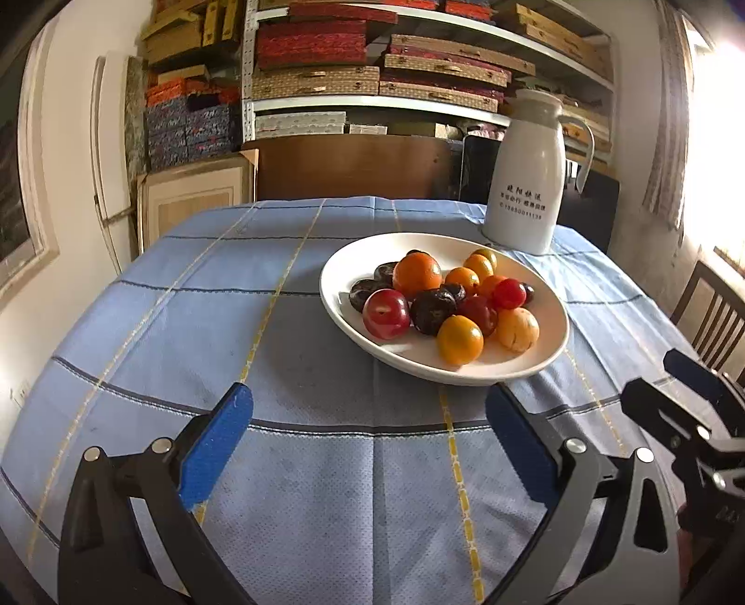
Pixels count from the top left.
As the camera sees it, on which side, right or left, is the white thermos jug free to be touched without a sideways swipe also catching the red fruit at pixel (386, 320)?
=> Right.
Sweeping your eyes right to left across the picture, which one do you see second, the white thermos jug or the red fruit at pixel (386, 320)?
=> The red fruit.
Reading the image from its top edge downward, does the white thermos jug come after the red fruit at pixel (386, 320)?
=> No.
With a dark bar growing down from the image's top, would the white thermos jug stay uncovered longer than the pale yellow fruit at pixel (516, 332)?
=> No.
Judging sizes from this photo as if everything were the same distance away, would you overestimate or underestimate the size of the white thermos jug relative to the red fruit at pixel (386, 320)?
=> Underestimate.
